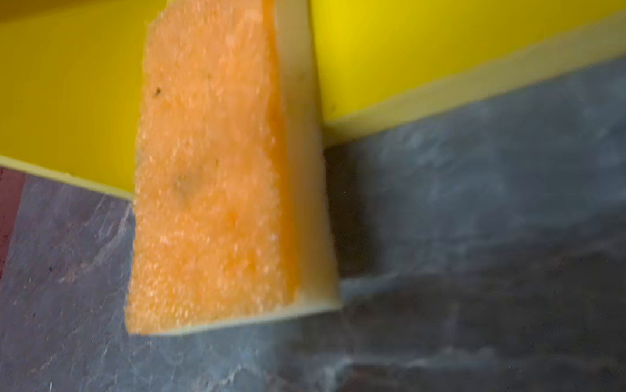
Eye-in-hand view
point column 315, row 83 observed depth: 10.8cm.
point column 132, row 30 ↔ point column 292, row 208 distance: 15.3cm.
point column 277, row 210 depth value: 8.6cm.
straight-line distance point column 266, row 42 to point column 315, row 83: 1.7cm.
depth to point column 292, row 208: 8.6cm.
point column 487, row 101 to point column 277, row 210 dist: 5.1cm.
